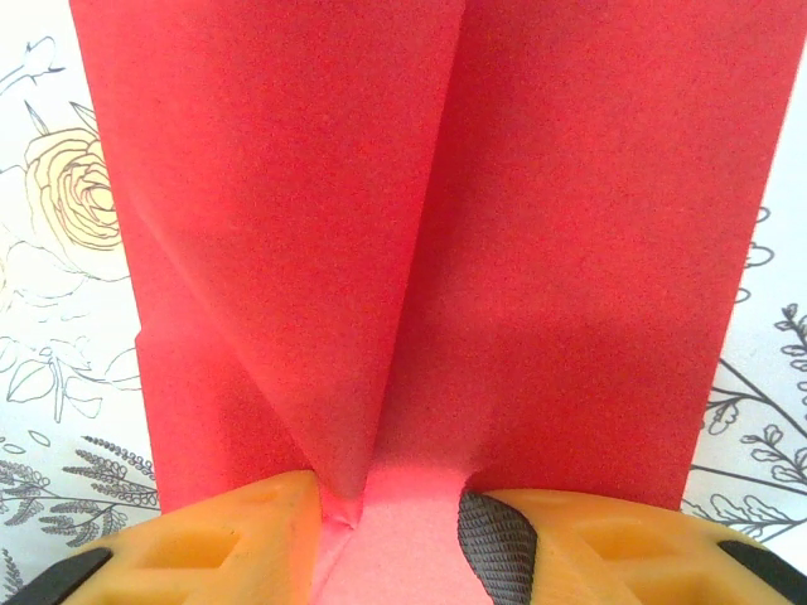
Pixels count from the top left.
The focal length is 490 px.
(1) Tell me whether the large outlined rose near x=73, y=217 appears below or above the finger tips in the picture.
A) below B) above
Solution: B
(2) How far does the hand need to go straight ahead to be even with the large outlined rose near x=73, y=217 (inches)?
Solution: 0.5 inches.
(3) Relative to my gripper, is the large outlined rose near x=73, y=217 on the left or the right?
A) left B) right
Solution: A
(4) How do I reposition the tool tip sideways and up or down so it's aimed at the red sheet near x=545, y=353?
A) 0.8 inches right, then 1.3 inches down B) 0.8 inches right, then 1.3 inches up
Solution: B
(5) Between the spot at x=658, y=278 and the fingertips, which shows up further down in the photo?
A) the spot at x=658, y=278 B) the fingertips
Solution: B
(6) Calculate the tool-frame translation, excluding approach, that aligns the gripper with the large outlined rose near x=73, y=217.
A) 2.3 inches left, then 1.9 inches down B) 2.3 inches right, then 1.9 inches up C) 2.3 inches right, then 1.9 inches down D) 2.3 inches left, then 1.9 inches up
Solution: D
